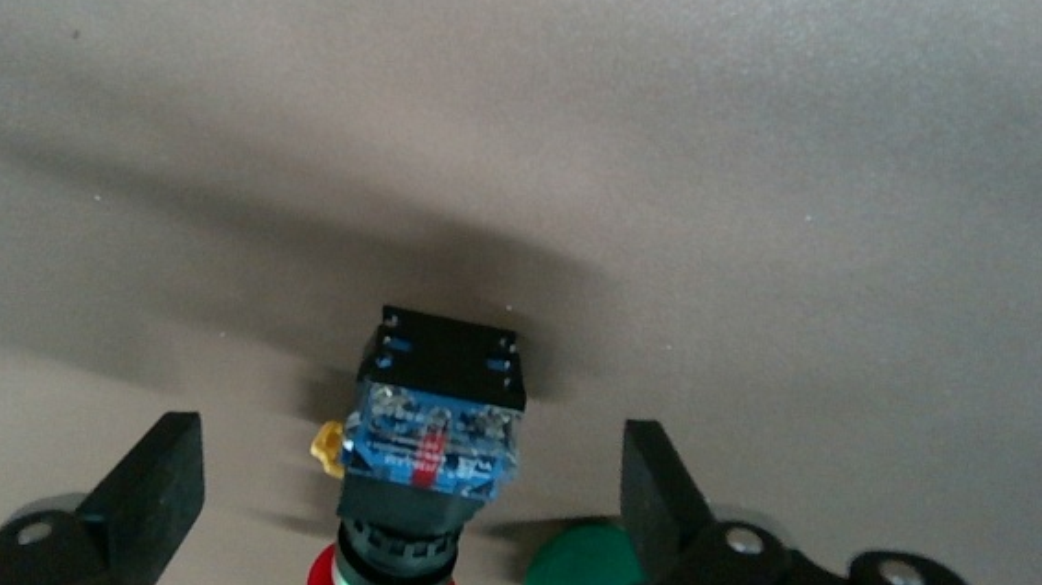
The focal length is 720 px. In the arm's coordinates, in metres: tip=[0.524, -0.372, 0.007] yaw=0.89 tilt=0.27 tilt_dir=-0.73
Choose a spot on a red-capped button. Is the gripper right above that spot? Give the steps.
Red-capped button: pixel (426, 431)
Spot straight below the gripper: (413, 461)
Gap right in the image ~ 0.004 m
Gap up in the image ~ 0.019 m
Image right, in the arm's axes = (cos(yaw), sin(yaw)) = (cos(0.89), sin(0.89)) = (0.629, 0.777)
Image up, in the arm's axes = (-sin(yaw), cos(yaw)) = (-0.777, 0.629)
Move = gap right * image right + gap up * image up = 0.004 * (0.629, 0.777) + 0.019 * (-0.777, 0.629) = (-0.012, 0.015) m
Target = tip + move = (0.524, -0.372) + (-0.012, 0.015) = (0.512, -0.357) m
Distance to move = sqrt((-0.012)**2 + 0.015**2) = 0.019 m
Lined up (within 0.02 m)? 0.019 < 0.02, so yes
